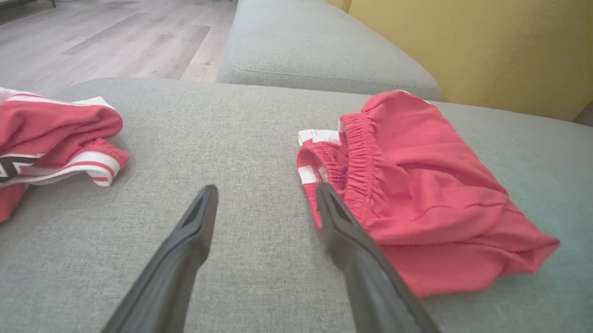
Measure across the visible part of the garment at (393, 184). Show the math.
Actual span ≈ 14.3 cm
Edge pixels: (339, 126), (487, 286)
Apparent span = √((487 - 339)² + (286 - 126)²) = 218 px
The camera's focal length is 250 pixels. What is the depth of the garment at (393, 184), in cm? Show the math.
Distance = focal length × actual span / apparent span = 250 × 14.3 / 218 = 16.4 cm
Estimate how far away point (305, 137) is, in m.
0.254
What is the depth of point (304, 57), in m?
0.582
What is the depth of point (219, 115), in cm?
30.0
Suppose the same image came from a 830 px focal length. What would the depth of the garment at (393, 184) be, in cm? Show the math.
Distance = focal length × actual span / apparent span = 830 × 14.3 / 218 = 54.4 cm
